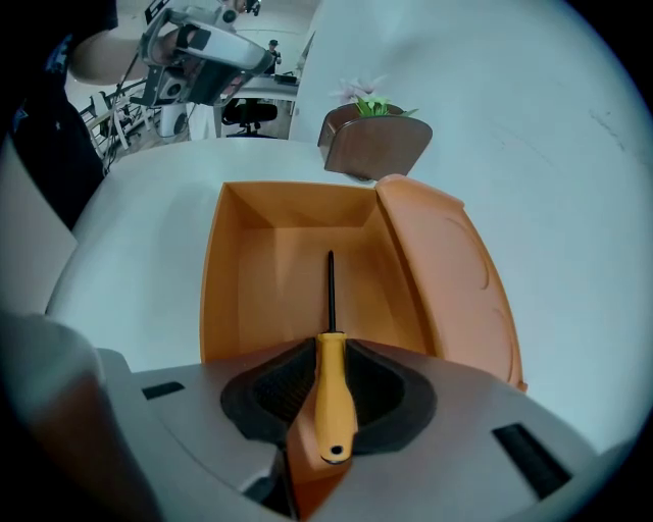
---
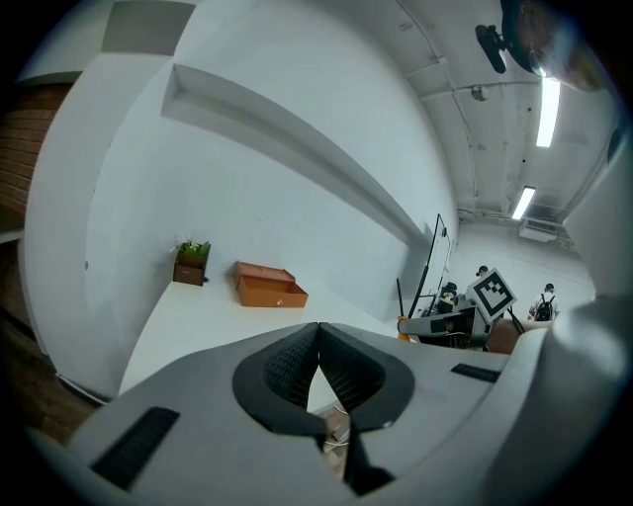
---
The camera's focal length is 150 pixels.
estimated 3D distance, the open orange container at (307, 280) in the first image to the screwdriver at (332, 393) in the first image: 9.6 centimetres.
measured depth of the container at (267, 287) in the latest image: 61.2 centimetres.
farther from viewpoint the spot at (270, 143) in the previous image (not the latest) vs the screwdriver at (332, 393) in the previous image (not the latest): The spot at (270, 143) in the previous image (not the latest).
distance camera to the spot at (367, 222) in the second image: 115.4 centimetres.
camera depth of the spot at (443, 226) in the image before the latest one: 13.9 centimetres.
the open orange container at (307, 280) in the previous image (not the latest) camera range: 14.1 centimetres.
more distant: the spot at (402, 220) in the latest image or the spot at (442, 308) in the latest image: The spot at (442, 308) in the latest image.
